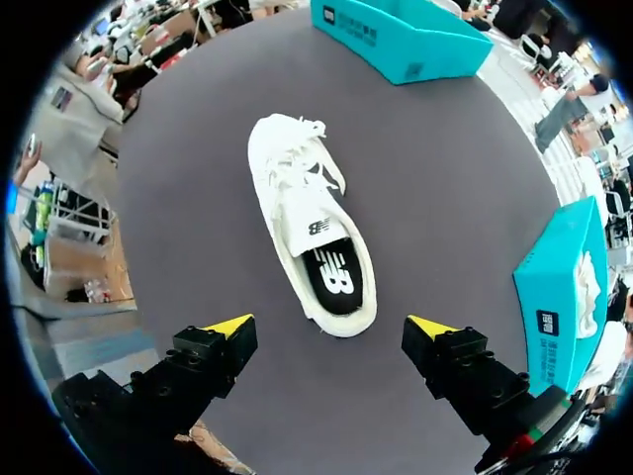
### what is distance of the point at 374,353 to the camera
25.4 centimeters.

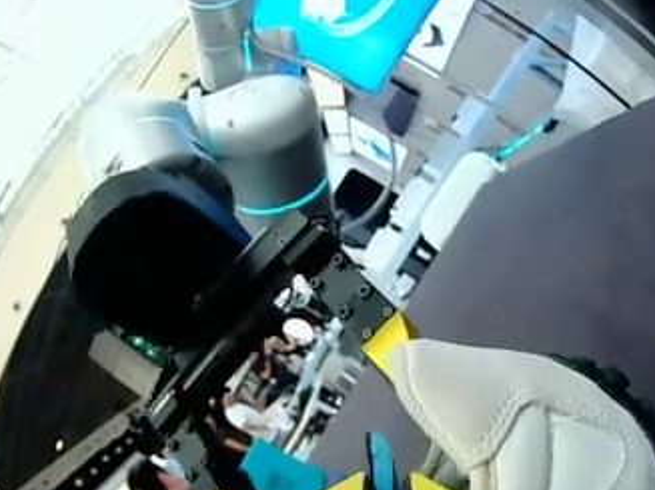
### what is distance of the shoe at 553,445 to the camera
8.4 centimeters.

